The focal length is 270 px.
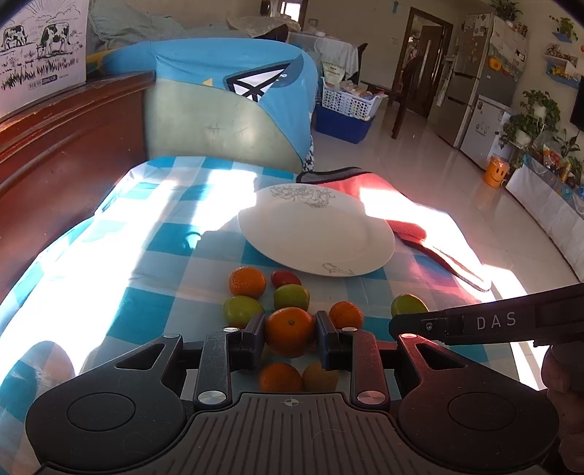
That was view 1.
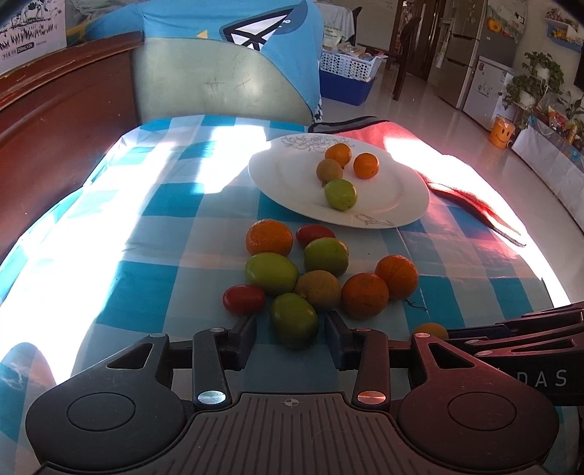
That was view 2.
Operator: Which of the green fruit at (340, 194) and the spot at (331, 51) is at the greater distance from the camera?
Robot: The spot at (331, 51)
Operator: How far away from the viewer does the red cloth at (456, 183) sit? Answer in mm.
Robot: 312 mm
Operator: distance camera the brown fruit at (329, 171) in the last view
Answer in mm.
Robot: 271 mm
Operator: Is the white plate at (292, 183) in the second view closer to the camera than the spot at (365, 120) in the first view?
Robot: Yes
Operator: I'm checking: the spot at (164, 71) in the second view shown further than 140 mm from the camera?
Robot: Yes
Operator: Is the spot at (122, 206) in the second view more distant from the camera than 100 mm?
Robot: Yes
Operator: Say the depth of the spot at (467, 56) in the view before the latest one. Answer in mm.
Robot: 2107 mm
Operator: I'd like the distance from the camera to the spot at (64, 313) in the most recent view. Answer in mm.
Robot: 151 mm
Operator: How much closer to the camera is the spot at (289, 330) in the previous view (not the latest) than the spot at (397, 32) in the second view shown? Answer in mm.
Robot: 2963 mm
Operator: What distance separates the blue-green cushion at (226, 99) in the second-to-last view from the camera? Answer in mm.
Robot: 406 mm
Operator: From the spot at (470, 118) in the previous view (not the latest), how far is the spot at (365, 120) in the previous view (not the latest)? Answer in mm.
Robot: 1765 mm
